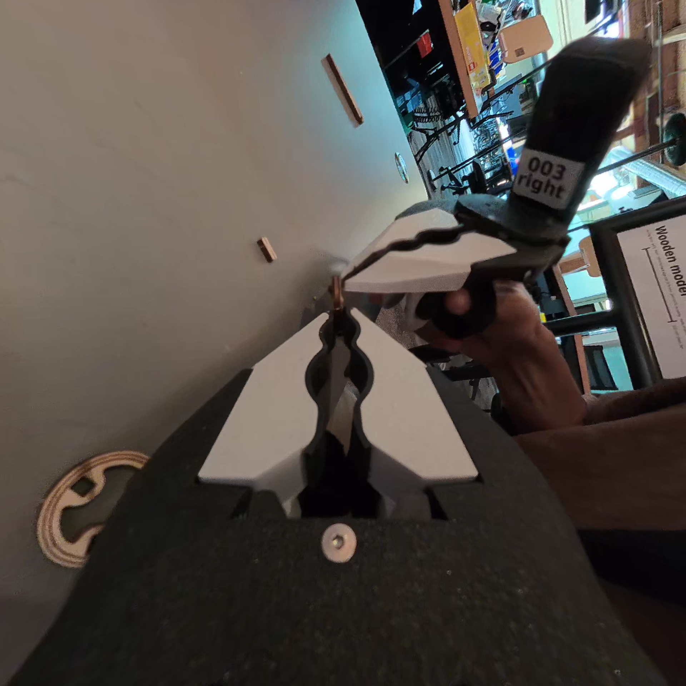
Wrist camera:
Seen from the camera, the grey tabletop near (148, 185) lies at a depth of 9.8 centimetres.
Seen from the camera, the spot at pixel (247, 531) lies at a depth of 5.1 centimetres.
Seen from the camera, the spot at pixel (646, 235) lies at a depth of 35.9 centimetres.
Seen from the camera, the spot at pixel (366, 337) lies at a depth of 11.3 centimetres.
